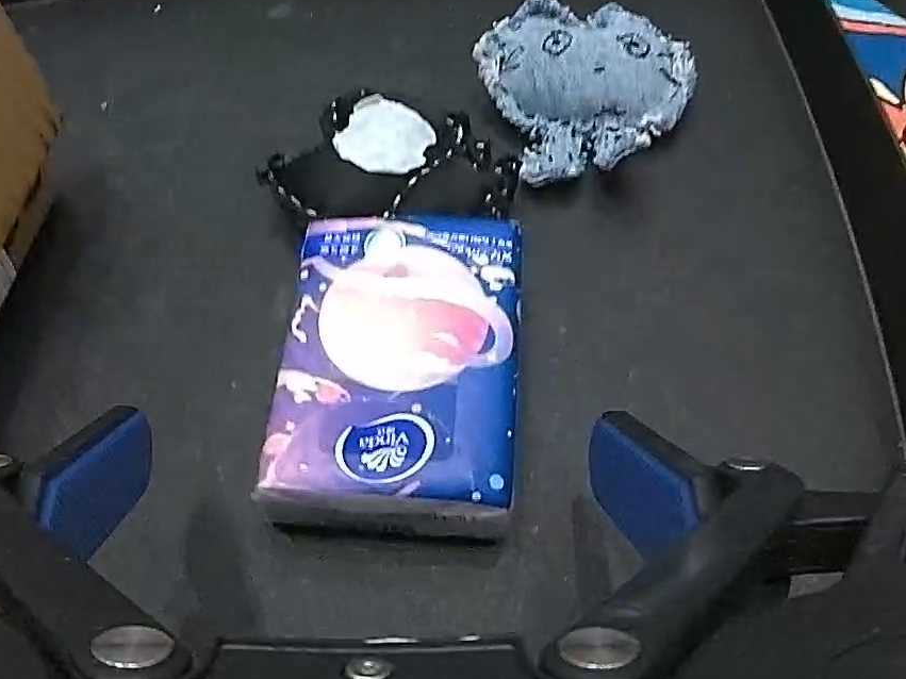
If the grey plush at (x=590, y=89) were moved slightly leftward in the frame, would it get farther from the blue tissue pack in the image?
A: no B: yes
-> A: no
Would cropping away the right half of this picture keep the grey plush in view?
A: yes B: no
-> B: no
